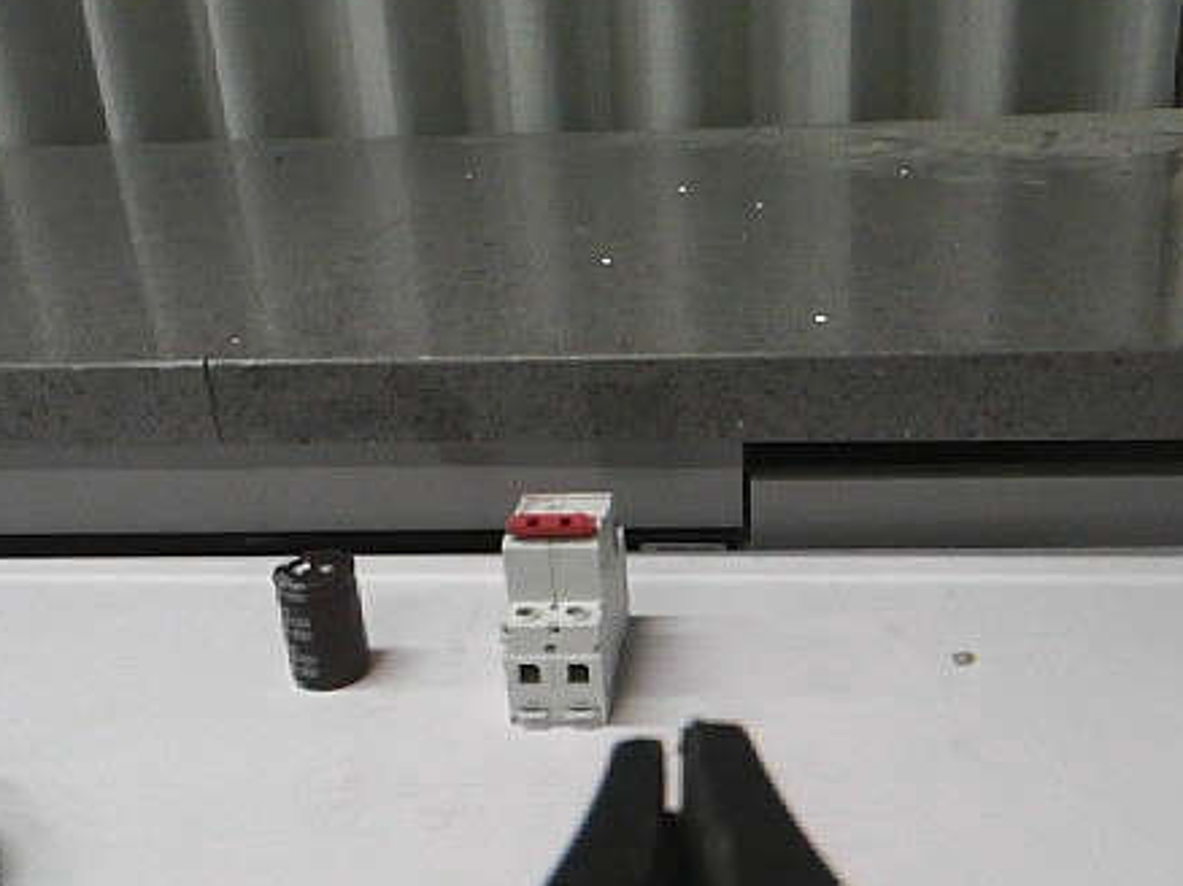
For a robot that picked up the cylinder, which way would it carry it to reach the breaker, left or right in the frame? right
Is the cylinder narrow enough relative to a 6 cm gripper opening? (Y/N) Y
